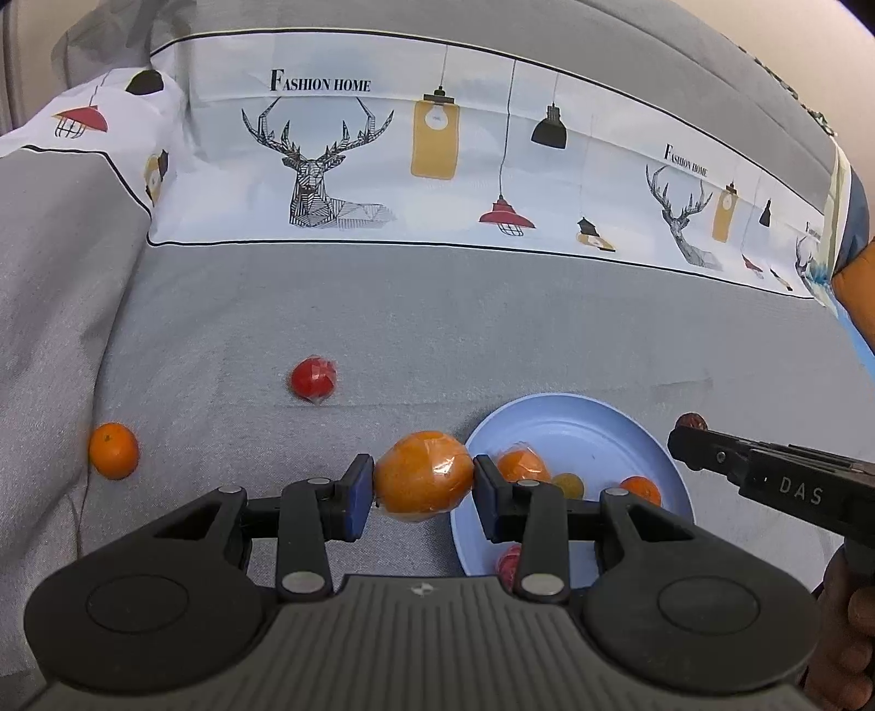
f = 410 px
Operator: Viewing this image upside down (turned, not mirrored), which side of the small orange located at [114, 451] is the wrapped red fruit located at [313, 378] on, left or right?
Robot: left
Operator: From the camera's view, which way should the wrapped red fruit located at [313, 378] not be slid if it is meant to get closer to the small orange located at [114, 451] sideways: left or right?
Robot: right
